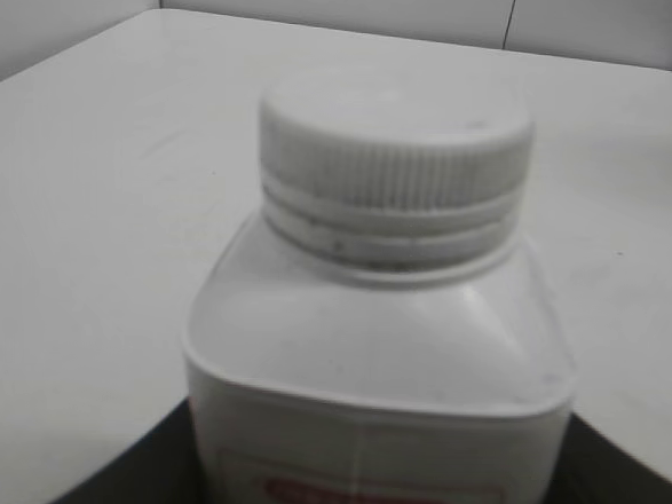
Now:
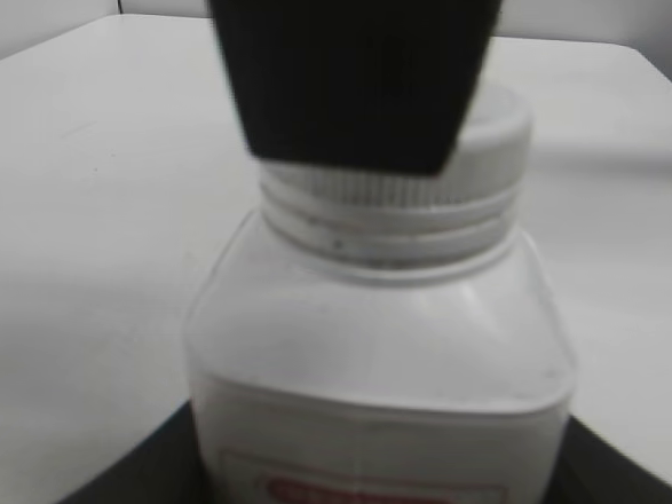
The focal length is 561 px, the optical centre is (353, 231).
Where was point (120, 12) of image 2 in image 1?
[161, 5]
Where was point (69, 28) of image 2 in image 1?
[112, 21]
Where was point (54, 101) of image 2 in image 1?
[126, 105]
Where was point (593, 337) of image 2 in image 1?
out of view
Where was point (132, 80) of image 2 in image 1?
[198, 85]
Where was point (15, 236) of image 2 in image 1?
[143, 261]
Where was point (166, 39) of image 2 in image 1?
[217, 40]
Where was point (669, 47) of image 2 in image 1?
out of view
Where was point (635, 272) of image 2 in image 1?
out of view
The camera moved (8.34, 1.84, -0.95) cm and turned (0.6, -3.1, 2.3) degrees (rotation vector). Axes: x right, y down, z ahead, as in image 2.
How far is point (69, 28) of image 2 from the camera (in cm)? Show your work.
Same point in image 1: (112, 21)
Lens distortion: small
Without the rotation = (112, 21) rotated by (-0.6, 3.1, -2.3) degrees = (140, 41)
Shift in x = 140 − 69 = 71 px
Pixels from centre = 140 − 353 = -213 px
Depth = (focal length × move right − pixels from centre × move ahead) / shift = (561 × 8.34 − (-213) × (-0.95)) / 71 = (4678.74 − 202.35) / 71 = 4476.39 / 71 = 63.0 cm
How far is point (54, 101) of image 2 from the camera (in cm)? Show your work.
Same point in image 1: (126, 105)
Lens distortion: small
Without the rotation = (126, 105) rotated by (-0.6, 3.1, -2.3) degrees = (156, 122)
Shift in x = 156 − 54 = 102 px
Pixels from centre = 156 − 353 = -197 px
Depth = (focal length × move right − pixels from centre × move ahead) / shift = (561 × 8.34 − (-197) × (-0.95)) / 102 = (4678.74 − 187.15) / 102 = 4491.59 / 102 = 44.0 cm
